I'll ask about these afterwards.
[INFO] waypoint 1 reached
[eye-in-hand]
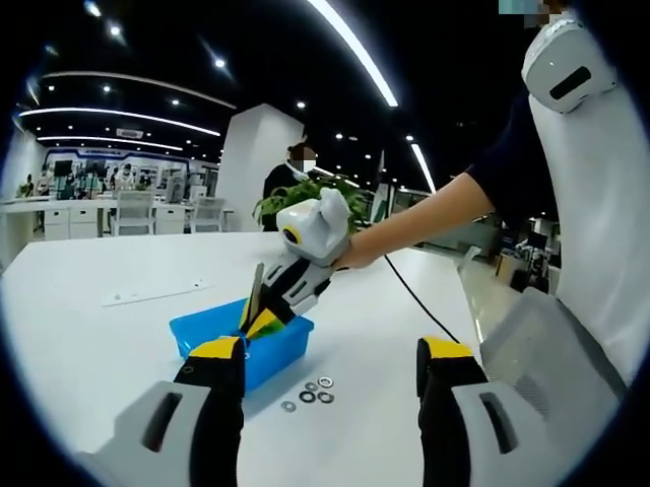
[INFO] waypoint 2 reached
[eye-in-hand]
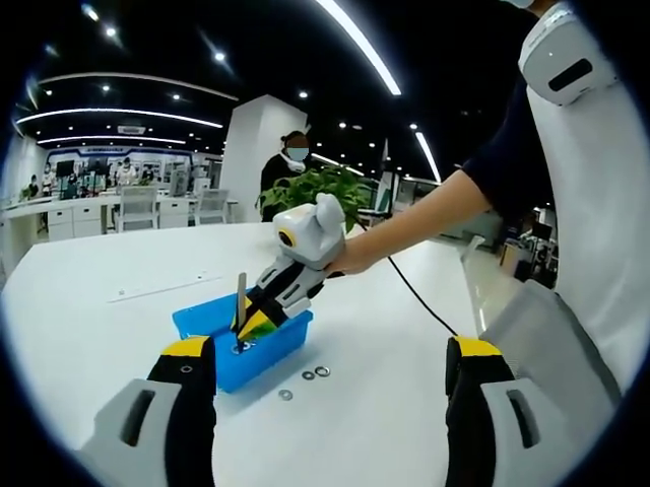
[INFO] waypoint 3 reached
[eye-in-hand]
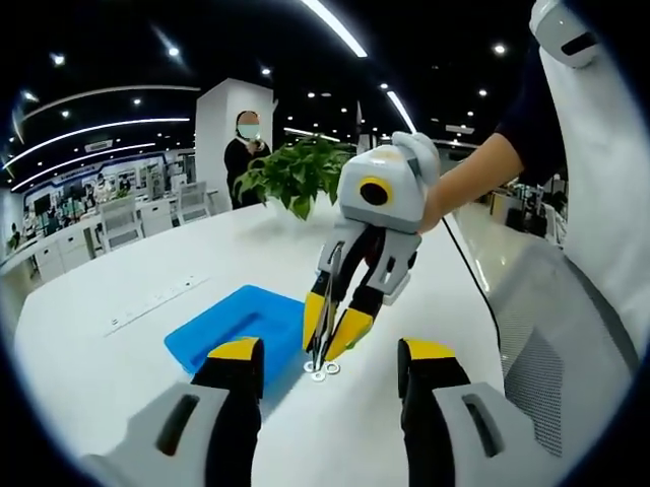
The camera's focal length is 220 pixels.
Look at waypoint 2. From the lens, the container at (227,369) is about 16.8 cm away.
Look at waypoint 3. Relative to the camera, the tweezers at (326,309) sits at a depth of 16.6 cm.
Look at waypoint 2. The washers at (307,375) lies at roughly 23.6 cm from the camera.
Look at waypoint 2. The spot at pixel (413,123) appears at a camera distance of 359.7 cm.
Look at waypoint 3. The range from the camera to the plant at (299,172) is 59.8 cm.
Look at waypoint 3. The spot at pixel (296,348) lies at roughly 25.3 cm from the camera.
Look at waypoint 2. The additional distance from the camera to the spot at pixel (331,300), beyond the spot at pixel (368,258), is 16.8 cm.
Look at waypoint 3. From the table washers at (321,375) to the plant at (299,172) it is 52.9 cm.
